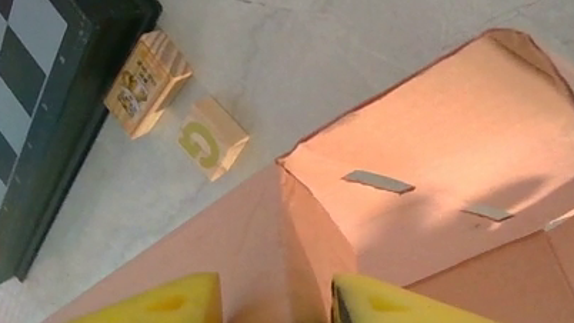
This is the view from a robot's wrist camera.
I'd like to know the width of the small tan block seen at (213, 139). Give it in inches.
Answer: 1.2 inches.
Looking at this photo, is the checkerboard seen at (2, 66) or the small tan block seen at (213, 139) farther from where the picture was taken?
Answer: The checkerboard.
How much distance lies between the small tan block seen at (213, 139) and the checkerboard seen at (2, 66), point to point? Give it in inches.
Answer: 5.7 inches.
